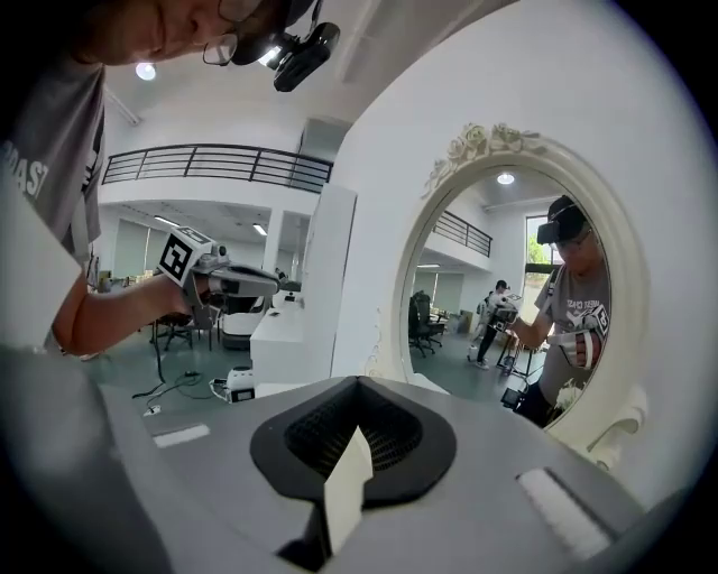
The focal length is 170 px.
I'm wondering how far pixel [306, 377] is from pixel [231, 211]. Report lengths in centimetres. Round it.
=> Looks like 372 centimetres.
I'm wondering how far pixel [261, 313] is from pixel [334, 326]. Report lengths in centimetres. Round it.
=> Looks like 172 centimetres.
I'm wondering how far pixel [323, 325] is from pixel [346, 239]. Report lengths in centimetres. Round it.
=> Looks like 67 centimetres.
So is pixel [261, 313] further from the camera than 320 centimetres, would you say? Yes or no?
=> No.
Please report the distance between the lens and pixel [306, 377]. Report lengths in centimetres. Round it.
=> 124 centimetres or so.
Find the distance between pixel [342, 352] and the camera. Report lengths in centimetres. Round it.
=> 108 centimetres or so.
